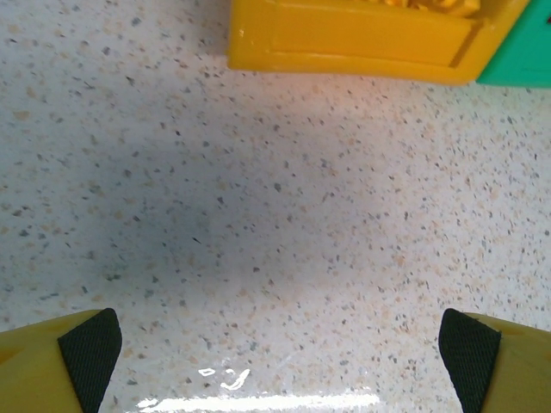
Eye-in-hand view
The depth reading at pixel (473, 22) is 5.6 in.
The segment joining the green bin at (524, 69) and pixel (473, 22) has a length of 1.6 in.
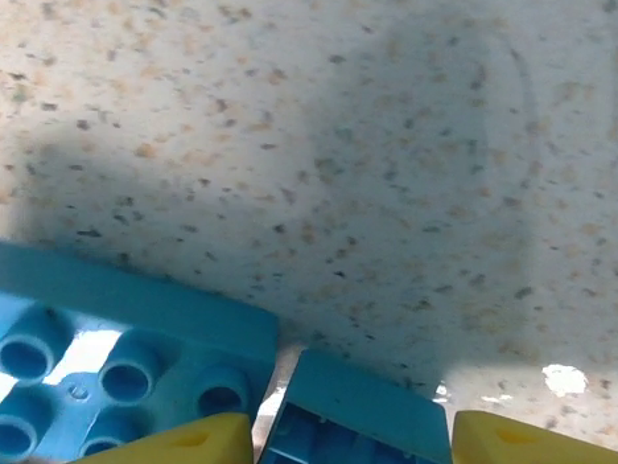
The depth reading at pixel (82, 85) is 4.2 in.
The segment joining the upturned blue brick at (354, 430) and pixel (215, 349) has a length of 1.1 in.
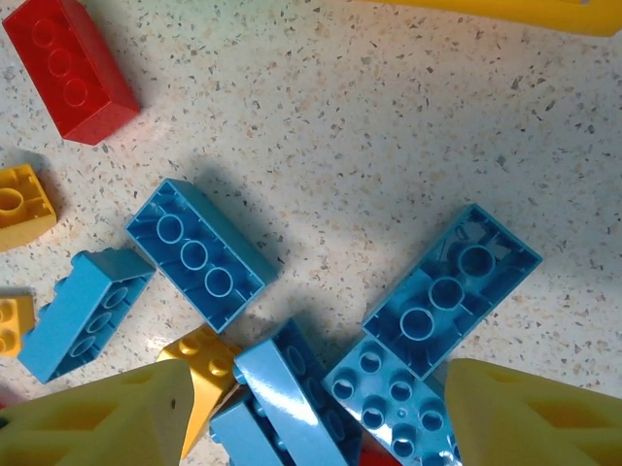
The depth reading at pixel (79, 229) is 7.9 in.
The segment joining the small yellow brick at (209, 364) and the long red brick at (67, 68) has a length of 5.9 in.
